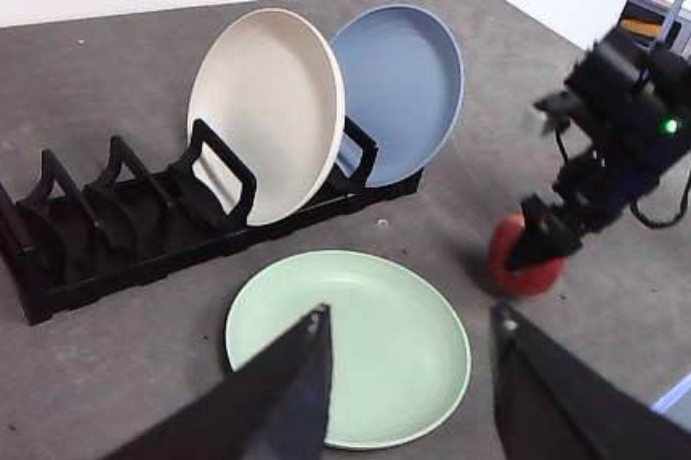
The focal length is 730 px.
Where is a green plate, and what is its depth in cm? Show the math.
Location: (403, 359)
Edge pixels: (263, 271), (445, 418)
Size in the image = sqrt((445 - 263)^2 + (418 - 271)^2) = 234 px
True size: about 19.7 cm
Distance from the camera = focal length * true size / size in the image = 730 * 19.7 / 234 = 61.5 cm
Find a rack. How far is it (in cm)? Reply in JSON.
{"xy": [77, 244], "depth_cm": 61.1}
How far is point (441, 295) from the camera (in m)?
0.689
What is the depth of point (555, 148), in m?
0.949
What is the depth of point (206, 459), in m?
0.080
